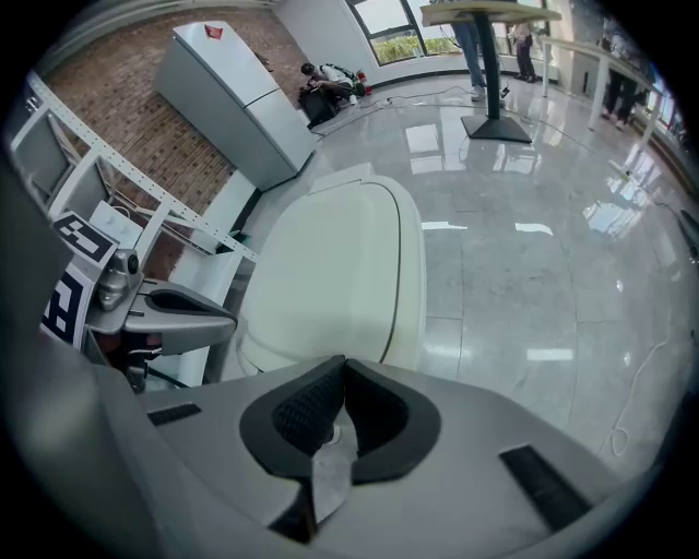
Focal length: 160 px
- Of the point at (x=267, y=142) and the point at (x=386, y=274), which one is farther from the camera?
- the point at (x=267, y=142)
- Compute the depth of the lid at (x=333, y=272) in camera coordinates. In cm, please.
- approximately 14.6 cm
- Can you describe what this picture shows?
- A fisheye view past a grey and black gripper shows a closed toilet on a shiny tiled floor, with a fridge, a metal shelf frame, tables and a few people around the room.
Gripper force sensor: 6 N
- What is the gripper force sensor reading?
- 6 N
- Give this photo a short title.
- Gripper above a white toilet
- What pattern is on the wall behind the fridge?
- Brown brick
